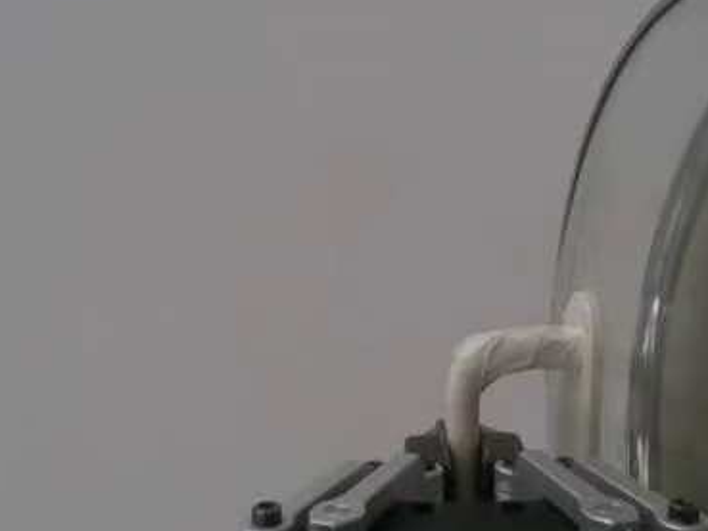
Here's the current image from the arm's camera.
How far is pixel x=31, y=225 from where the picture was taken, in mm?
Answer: 575 millimetres.
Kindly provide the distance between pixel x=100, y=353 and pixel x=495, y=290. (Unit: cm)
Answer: 34.4 centimetres.
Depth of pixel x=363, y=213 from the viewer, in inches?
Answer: 22.3 inches.
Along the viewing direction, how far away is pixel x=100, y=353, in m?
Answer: 0.559 metres.
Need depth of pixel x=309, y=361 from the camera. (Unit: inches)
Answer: 21.7 inches.
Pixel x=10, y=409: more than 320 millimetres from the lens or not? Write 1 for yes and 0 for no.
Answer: 1
